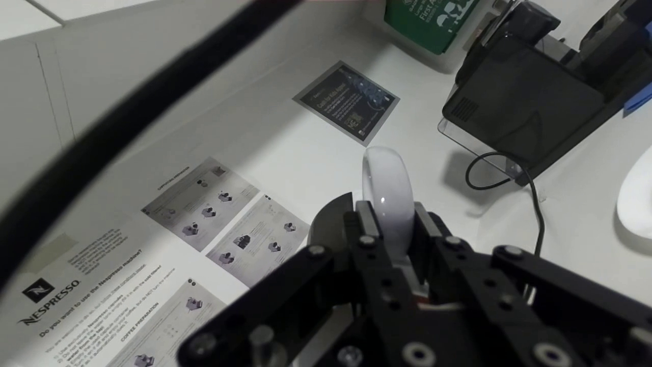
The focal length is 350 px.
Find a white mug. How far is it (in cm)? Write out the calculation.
Pixel: (385, 180)
Opposite edges: (373, 205), (413, 197)
Size in the image = sqrt((413 - 373)^2 + (205 - 197)^2) = 41 px
Physical size ≈ 1.9 cm
Distance = focal length * physical size / size in the image = 350 * 1.9 / 41 = 16.2 cm
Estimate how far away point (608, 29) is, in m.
0.631
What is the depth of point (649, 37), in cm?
59.1
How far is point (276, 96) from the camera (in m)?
0.863
